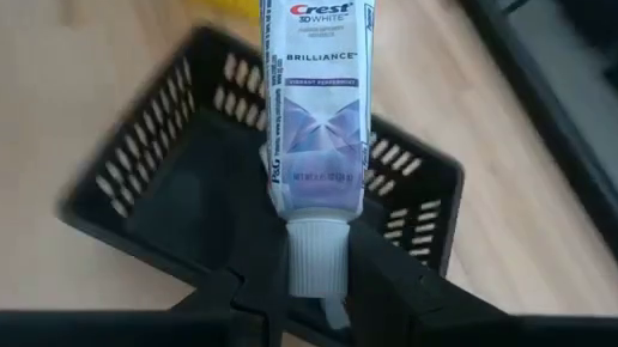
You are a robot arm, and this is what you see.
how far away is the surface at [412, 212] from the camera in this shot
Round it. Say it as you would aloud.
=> twenty-two centimetres
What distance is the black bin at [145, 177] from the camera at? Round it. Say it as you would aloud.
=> eighteen centimetres
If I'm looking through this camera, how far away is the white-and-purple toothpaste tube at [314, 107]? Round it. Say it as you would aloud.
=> ten centimetres
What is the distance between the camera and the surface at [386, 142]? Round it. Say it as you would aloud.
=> twenty-one centimetres
